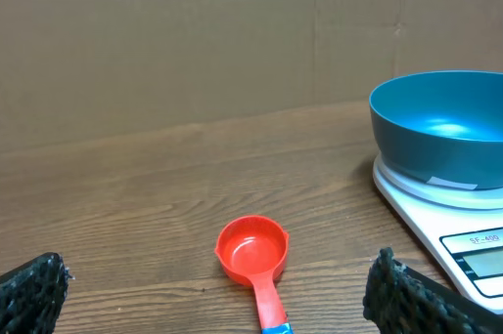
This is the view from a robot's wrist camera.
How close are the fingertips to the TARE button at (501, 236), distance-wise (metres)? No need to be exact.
0.29 metres.
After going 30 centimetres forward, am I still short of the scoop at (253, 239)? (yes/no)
No.
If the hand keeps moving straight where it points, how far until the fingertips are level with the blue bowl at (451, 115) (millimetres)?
287 millimetres.
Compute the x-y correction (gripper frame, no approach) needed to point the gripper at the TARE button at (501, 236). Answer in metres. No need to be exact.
Right by 0.23 metres, down by 0.10 metres.
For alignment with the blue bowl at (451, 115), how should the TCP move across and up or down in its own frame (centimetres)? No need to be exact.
Right by 27 centimetres, down by 5 centimetres.
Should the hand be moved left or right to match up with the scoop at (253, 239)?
Right.
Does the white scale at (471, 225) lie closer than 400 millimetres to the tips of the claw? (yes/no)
Yes.
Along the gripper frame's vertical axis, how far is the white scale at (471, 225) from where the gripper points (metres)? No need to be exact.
Down by 0.10 metres.
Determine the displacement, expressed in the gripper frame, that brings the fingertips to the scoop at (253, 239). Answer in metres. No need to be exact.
Right by 0.03 metres, down by 0.14 metres, forward by 0.17 metres.
